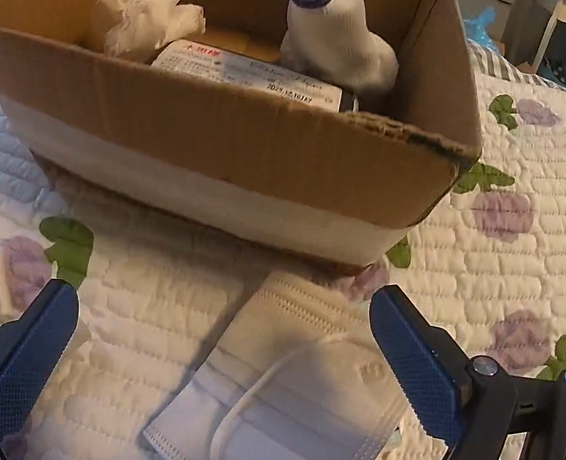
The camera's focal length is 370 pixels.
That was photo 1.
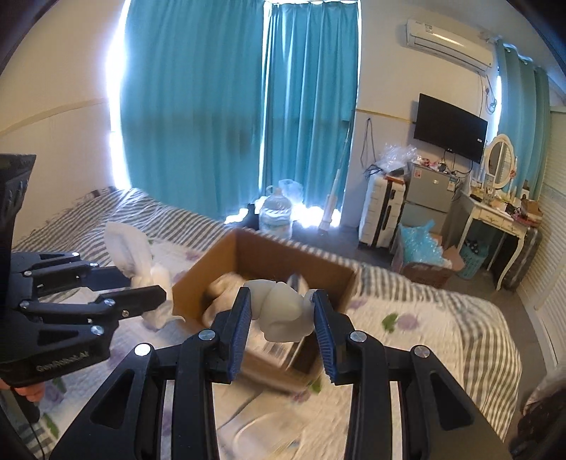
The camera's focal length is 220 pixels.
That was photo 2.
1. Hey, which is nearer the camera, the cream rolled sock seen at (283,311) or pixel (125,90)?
The cream rolled sock seen at (283,311)
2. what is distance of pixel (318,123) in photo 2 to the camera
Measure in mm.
1867mm
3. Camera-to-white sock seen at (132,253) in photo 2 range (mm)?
142mm
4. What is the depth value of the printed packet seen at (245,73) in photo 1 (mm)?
179mm
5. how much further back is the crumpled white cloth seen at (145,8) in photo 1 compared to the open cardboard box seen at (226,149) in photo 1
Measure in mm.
32mm
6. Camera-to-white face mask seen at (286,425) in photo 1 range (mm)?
120mm
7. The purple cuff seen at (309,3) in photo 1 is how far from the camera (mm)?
140mm
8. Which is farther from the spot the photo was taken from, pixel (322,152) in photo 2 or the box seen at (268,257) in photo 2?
Pixel (322,152) in photo 2
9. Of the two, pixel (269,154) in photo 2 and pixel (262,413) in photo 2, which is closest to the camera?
Pixel (262,413) in photo 2
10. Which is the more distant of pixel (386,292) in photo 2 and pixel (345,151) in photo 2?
Pixel (345,151) in photo 2
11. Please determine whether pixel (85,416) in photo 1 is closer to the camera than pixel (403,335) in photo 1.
No
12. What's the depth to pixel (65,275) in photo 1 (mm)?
167mm
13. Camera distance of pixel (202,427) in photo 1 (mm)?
128mm
